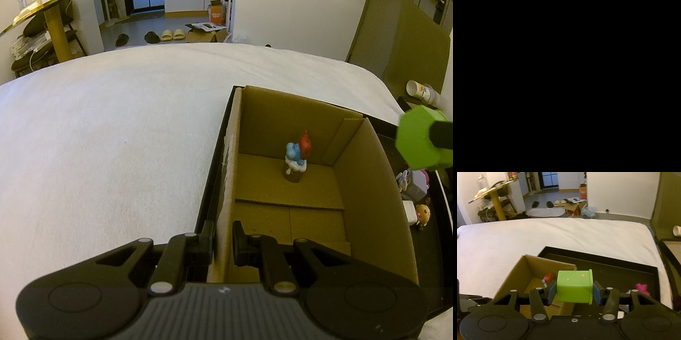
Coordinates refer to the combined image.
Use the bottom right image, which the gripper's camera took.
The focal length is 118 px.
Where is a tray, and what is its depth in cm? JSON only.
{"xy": [618, 264], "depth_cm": 37.0}
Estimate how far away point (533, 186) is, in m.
2.756
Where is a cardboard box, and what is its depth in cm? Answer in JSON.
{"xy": [516, 273], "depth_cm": 28.2}
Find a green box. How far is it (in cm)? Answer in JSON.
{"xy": [574, 286], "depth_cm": 12.3}
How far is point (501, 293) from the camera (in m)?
0.228
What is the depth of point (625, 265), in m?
0.363
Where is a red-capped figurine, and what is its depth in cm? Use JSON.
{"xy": [548, 278], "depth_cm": 29.5}
